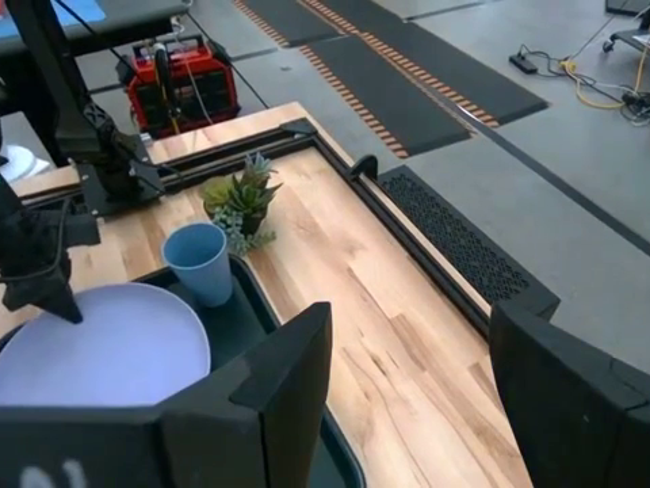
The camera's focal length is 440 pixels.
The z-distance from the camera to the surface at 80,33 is one hundred centimetres.
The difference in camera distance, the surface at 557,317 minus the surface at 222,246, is ninety-three centimetres.
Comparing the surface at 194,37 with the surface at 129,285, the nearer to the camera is the surface at 129,285.
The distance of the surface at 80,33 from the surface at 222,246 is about seventy-one centimetres.
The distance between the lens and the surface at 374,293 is sixty-six centimetres.
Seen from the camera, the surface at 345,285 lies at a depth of sixty-seven centimetres.
